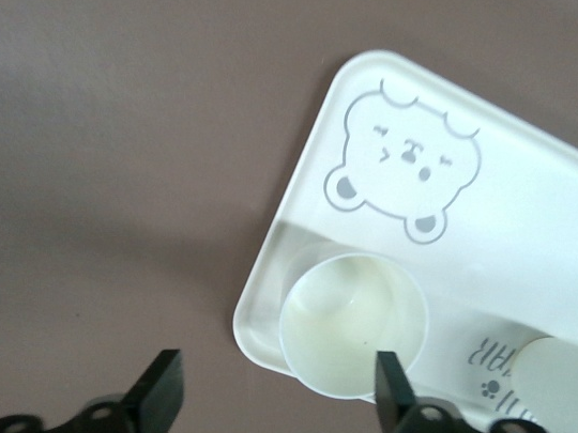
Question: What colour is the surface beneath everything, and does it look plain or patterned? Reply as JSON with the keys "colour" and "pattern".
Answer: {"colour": "brown", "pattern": "plain"}

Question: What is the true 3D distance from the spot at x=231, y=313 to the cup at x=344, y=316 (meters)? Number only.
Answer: 0.077

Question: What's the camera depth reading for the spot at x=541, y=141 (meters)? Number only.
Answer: 0.286

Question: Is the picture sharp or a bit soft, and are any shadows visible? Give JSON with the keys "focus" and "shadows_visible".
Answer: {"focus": "a bit soft", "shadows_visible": true}

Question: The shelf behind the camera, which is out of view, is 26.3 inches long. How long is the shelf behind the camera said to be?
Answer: The shelf behind the camera is said to be 26.3 inches long.

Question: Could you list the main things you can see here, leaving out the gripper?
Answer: White tray with bear drawing, white cup, pale round object at the edge

